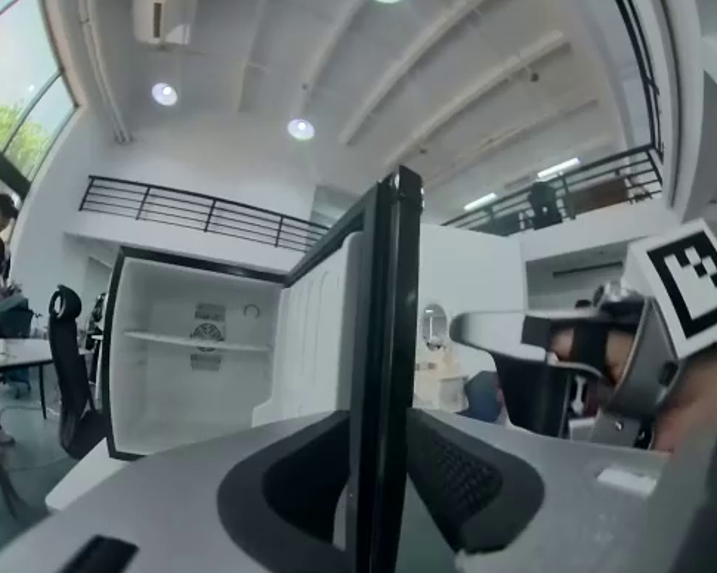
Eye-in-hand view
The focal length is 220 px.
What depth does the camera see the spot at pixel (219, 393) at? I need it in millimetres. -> 603 mm.
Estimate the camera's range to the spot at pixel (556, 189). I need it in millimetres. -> 2849 mm.
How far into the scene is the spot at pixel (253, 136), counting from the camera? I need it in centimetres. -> 496.9 cm.
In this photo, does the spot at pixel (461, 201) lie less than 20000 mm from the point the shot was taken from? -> Yes.
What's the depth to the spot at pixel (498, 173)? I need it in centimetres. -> 568.9 cm.
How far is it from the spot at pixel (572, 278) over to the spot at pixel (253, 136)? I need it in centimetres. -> 766.0 cm.
